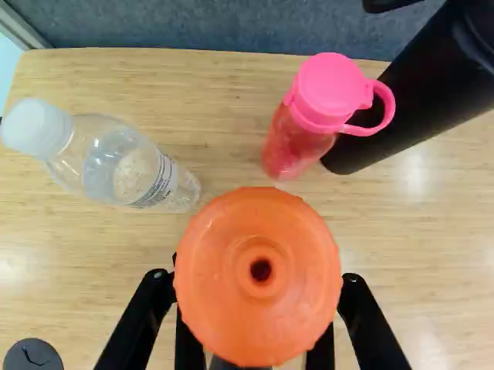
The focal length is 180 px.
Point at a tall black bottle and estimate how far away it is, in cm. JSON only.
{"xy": [440, 79], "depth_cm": 11.0}
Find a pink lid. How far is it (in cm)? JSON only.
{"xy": [329, 88], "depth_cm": 12.3}
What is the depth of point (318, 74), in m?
0.124
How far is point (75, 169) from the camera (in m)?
0.107
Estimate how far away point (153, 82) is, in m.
0.305
